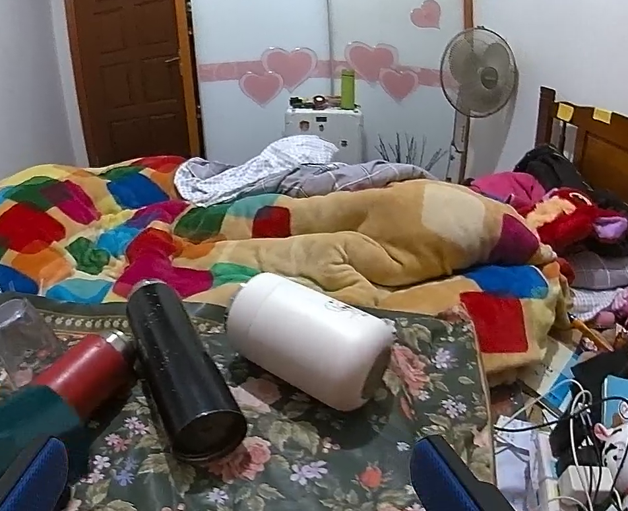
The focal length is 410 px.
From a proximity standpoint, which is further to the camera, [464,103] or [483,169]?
[483,169]

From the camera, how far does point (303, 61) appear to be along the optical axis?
1.973 m

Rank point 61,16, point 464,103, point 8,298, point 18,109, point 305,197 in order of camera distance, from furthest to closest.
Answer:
point 61,16 → point 18,109 → point 464,103 → point 305,197 → point 8,298

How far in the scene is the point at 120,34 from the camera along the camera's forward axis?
7.394ft

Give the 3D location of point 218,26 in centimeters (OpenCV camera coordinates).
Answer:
(-42.6, -121.0, 184.2)

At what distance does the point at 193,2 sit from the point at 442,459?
7.379ft

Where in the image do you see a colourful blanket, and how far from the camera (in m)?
(249, 239), 0.775 m

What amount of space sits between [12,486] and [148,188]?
3.433ft

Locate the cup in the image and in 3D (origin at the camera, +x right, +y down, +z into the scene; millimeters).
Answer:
(11, 424), at (-149, 80, 149)

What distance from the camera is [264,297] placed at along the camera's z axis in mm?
343

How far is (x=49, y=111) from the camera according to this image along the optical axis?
84.66 inches

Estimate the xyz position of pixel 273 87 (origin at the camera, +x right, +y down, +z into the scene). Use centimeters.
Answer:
(-17.7, -88.8, 201.9)

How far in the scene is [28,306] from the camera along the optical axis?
330 millimetres

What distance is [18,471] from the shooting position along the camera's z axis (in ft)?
0.230

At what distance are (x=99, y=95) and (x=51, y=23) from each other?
2.261 feet

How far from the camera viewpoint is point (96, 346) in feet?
1.021

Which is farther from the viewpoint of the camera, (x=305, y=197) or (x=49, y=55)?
(x=49, y=55)

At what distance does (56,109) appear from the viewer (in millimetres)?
2251

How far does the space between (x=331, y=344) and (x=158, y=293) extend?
18.3 centimetres
